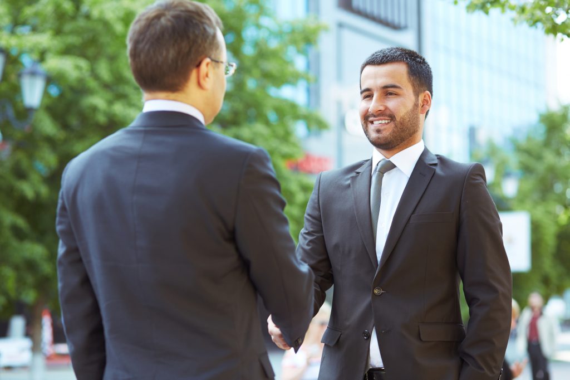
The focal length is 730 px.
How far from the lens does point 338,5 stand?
37094 mm

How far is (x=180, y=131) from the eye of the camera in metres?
2.16

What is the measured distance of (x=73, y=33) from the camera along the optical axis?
15125mm

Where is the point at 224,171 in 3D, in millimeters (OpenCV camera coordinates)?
(-171, -51, 2066)

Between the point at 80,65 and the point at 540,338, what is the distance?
34.5 feet

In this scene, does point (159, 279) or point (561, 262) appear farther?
point (561, 262)

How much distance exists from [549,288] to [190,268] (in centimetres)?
3596

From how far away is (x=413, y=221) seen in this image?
3045mm

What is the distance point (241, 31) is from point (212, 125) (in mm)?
2643

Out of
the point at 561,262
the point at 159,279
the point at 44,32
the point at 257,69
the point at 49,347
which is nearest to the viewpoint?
the point at 159,279

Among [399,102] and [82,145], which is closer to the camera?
[399,102]

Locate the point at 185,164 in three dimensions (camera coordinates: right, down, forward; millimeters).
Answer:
(-283, -73, 2074)

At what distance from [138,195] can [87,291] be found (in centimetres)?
41

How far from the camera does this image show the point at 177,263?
204 cm

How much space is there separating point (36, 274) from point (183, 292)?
45.5 feet

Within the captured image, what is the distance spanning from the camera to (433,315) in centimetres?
297

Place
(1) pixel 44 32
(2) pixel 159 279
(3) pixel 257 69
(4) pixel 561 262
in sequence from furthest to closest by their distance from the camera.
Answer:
1. (4) pixel 561 262
2. (3) pixel 257 69
3. (1) pixel 44 32
4. (2) pixel 159 279

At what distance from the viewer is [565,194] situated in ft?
123

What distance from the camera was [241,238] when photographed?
6.77 ft

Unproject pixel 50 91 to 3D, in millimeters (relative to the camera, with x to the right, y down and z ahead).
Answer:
(-4937, -2072, 15422)

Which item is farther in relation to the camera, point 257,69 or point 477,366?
point 257,69

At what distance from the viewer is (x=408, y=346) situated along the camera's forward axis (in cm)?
293

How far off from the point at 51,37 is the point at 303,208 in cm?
767
